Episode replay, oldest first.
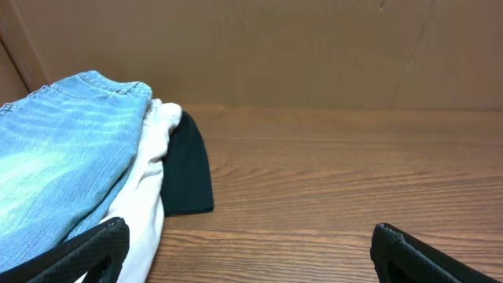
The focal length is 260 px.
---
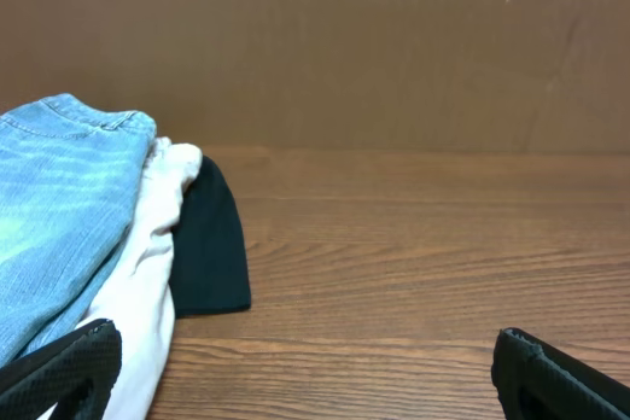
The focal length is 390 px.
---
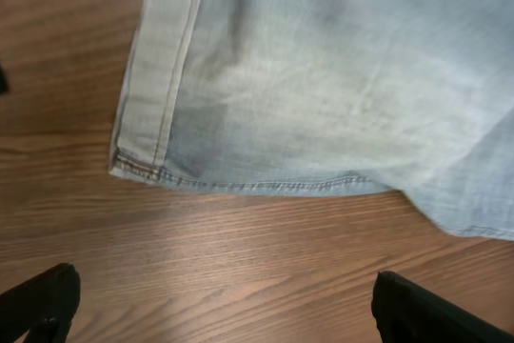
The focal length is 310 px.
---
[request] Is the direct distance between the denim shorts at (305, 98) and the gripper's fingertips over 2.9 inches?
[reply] yes
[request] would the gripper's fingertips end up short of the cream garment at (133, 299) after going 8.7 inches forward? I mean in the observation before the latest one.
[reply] no
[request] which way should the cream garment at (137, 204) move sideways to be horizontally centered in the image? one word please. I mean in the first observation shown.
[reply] right
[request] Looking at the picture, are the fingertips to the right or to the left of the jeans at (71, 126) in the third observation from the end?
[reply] right
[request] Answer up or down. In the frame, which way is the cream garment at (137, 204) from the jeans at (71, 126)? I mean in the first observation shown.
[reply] down
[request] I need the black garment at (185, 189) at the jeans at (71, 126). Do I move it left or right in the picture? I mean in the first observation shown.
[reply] left
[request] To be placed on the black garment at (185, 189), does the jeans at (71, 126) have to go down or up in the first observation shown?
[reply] down
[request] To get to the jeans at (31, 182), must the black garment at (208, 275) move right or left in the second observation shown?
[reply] left
